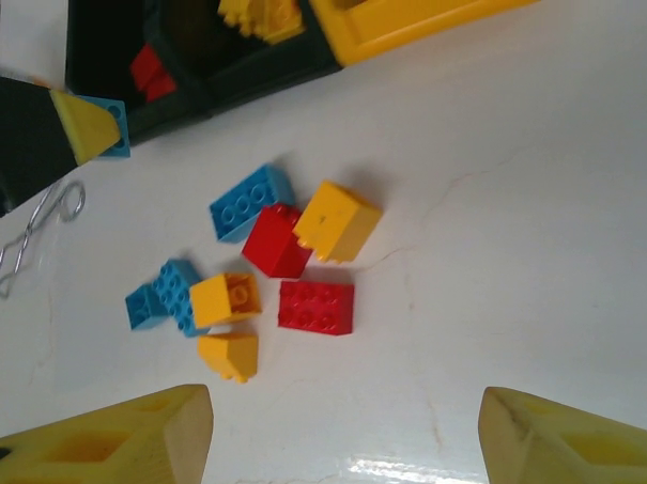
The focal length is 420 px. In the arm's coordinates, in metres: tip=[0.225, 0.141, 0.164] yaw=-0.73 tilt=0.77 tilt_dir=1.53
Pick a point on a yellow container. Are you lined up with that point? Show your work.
Yellow container: pixel (361, 29)
Where the gripper would land if lowered vertically: (498, 344)
Gap right in the image: about -0.059 m
Gap up in the image: about 0.178 m
Image right, in the arm's axes = (cos(yaw), sin(yaw)) = (cos(-0.73), sin(-0.73)) = (0.745, -0.667)
Image up, in the arm's axes = (-sin(yaw), cos(yaw)) = (0.667, 0.745)
Move = gap right * image right + gap up * image up = -0.059 * (0.745, -0.667) + 0.178 * (0.667, 0.745) = (0.075, 0.172) m
New position = tip + move = (0.225, 0.141) + (0.075, 0.172) = (0.300, 0.313) m
Distance to move = sqrt(0.075^2 + 0.172^2) = 0.188 m
Lined up (within 0.02 m)? 0.188 >= 0.02, so no
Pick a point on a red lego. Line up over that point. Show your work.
Red lego: pixel (312, 307)
Where the gripper would land if lowered vertically: (498, 344)
Gap right in the image: about -0.109 m
Gap up in the image: about 0.019 m
Image right, in the arm's axes = (cos(yaw), sin(yaw)) = (cos(-0.73), sin(-0.73)) = (0.745, -0.667)
Image up, in the arm's axes = (-sin(yaw), cos(yaw)) = (0.667, 0.745)
Move = gap right * image right + gap up * image up = -0.109 * (0.745, -0.667) + 0.019 * (0.667, 0.745) = (-0.069, 0.087) m
New position = tip + move = (0.225, 0.141) + (-0.069, 0.087) = (0.156, 0.228) m
Distance to move = sqrt((-0.069)^2 + 0.087^2) = 0.111 m
Lined up already (within 0.02 m)? 0.111 >= 0.02, so no
